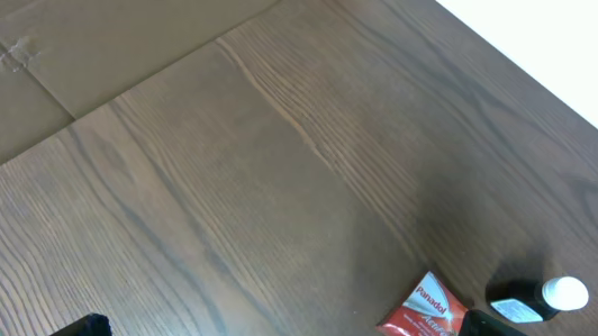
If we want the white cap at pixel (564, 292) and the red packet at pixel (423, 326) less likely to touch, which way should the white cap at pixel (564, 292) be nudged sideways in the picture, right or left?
Right.

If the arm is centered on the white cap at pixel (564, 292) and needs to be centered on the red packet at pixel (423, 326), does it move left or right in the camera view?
Left.

